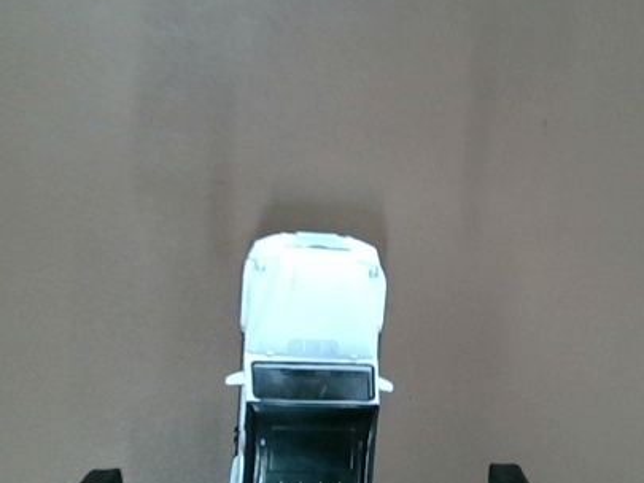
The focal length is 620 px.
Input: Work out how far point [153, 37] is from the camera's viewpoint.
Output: 22.4 cm, roughly.
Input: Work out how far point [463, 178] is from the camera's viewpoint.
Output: 24.2 cm, roughly.
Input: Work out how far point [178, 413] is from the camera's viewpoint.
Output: 24.4 cm, roughly.
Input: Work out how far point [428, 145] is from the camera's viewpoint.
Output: 23.9 cm, roughly.
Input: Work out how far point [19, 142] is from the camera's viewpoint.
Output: 22.5 cm, roughly.
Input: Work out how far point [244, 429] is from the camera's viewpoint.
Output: 20.3 cm, roughly.
